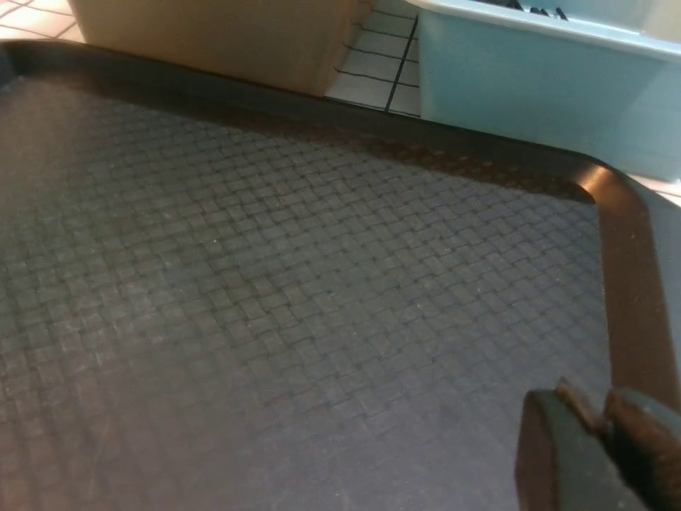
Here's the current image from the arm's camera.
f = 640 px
What's the camera depth reading for the blue bin at 554,91? [mm] Number only. -> 356
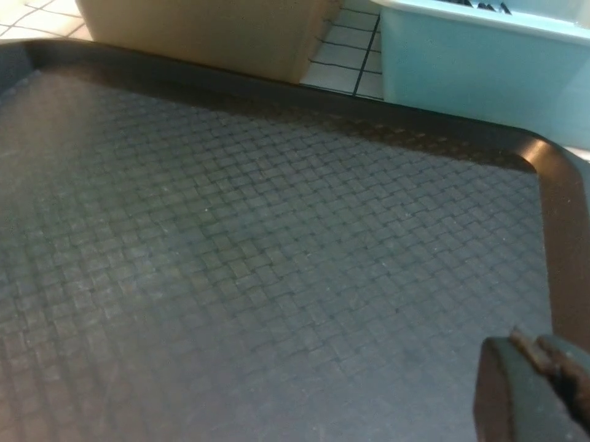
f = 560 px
What's the camera depth reading for the tray at 223,246? [mm] Number only. -> 301
